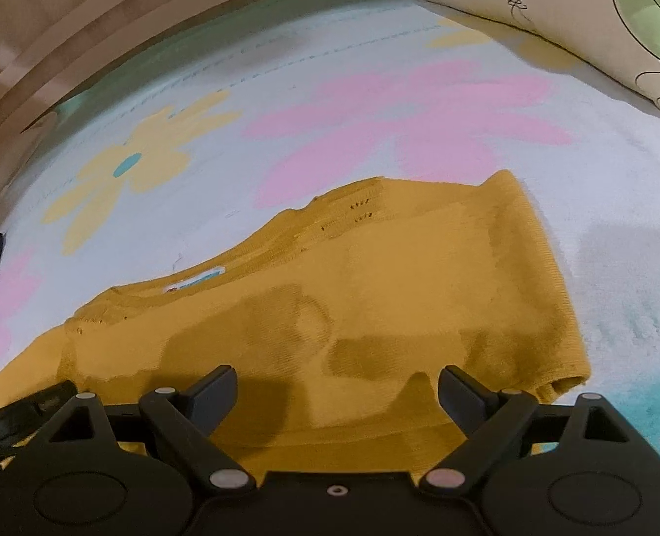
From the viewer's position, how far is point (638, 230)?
0.574 ft

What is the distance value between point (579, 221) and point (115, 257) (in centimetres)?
36.9

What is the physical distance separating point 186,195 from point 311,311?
0.195m

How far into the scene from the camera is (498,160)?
0.778 feet

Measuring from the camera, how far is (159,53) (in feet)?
2.228

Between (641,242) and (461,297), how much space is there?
132 millimetres

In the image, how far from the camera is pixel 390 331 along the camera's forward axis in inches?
6.81

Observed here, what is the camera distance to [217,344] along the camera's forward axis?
199 mm

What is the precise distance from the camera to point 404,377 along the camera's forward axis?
162 mm

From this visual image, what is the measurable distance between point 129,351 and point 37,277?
0.809 feet

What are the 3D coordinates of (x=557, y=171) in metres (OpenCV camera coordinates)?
(0.157, -0.070, 0.218)

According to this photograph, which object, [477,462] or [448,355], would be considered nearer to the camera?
[477,462]

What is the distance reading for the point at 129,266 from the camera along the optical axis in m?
0.287

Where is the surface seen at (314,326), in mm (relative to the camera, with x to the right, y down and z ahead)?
(-8, 30, 187)

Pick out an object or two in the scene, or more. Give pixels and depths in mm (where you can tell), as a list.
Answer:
- sweater (385,299): 185 mm
- floral pillow (630,29)

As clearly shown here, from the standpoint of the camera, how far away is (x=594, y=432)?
0.068m

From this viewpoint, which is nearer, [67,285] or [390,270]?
[390,270]
